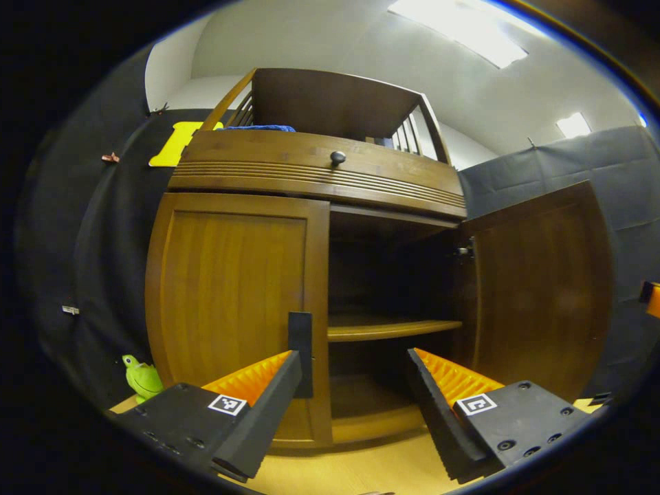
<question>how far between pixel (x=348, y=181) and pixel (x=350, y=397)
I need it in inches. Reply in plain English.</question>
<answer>23.8 inches</answer>
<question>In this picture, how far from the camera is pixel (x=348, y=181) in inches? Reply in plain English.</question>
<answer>Approximately 13.6 inches.</answer>
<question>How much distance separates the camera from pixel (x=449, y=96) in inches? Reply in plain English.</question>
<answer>It's about 58.1 inches away.</answer>
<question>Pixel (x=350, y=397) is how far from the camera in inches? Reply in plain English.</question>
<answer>Approximately 18.6 inches.</answer>
